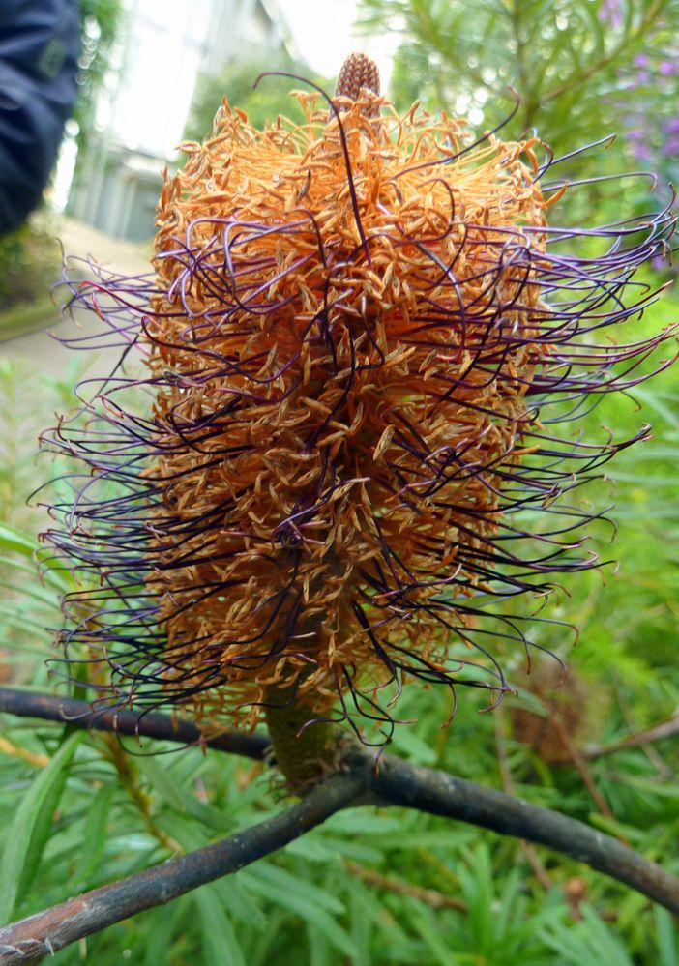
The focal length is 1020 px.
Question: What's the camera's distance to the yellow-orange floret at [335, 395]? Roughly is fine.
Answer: 162mm

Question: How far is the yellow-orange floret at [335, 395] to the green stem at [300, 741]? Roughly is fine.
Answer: 62mm

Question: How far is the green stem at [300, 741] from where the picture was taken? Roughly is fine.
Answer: 179mm

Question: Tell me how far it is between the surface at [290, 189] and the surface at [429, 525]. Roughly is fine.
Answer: 60mm

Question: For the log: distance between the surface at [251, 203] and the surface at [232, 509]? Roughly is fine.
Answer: 50mm

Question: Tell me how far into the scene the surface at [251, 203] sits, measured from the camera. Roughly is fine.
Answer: 164mm

